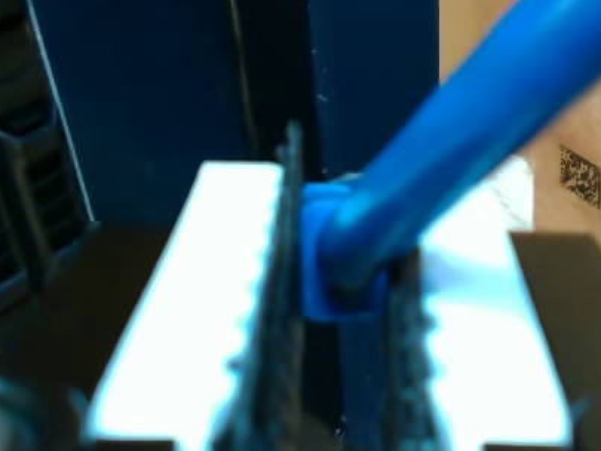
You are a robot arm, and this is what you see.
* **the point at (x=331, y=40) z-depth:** 44.4cm
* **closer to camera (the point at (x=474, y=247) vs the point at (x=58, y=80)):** the point at (x=474, y=247)
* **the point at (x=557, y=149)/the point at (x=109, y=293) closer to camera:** the point at (x=109, y=293)
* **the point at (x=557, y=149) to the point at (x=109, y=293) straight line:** 25.6cm
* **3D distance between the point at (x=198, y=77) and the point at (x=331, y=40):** 7.3cm
